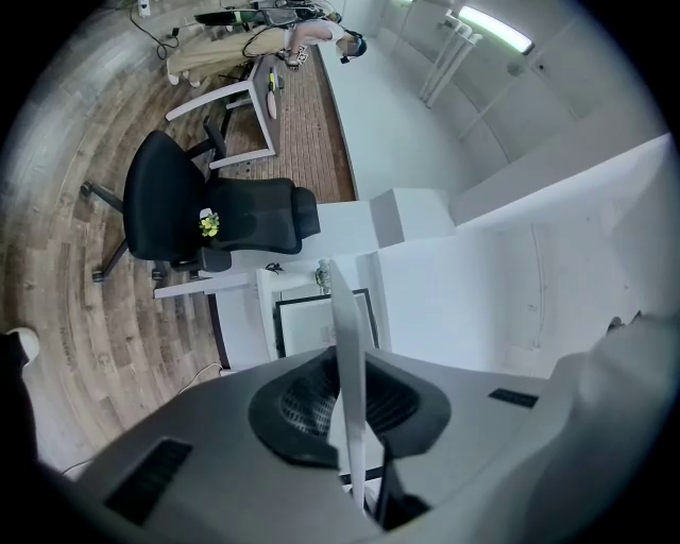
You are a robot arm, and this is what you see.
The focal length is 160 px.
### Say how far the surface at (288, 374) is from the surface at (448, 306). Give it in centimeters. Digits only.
153.3

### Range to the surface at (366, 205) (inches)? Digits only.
46.3

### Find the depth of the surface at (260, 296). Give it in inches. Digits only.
24.7

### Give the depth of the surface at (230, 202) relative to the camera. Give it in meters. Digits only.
0.707

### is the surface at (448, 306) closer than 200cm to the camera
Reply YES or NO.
YES

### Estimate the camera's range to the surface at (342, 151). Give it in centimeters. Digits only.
138.3

